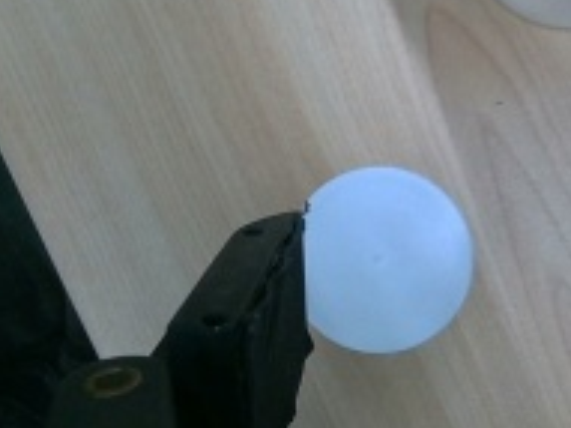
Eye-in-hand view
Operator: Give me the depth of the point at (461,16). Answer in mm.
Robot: Estimated at 185 mm.
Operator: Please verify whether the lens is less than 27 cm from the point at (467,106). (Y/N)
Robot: Y
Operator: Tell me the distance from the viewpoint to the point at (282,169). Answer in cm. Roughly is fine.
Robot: Roughly 20 cm.
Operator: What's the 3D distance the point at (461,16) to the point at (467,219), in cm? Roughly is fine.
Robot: Close to 6 cm.
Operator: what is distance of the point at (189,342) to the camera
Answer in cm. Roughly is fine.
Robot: It's 7 cm away.
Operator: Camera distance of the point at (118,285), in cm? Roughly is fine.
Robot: The camera is 21 cm from the point at (118,285).
